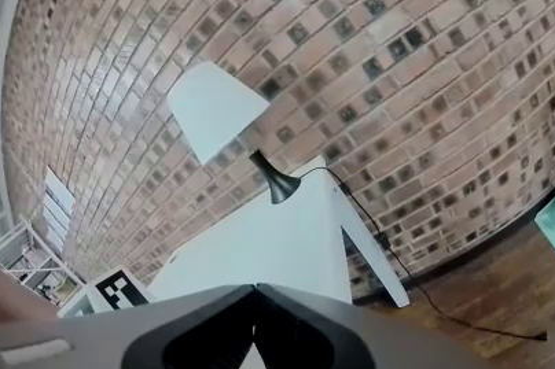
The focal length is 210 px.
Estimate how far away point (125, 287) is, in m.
0.19
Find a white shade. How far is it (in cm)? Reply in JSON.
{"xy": [213, 109], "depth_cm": 39.3}
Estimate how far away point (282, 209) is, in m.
0.48
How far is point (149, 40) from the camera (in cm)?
51.7
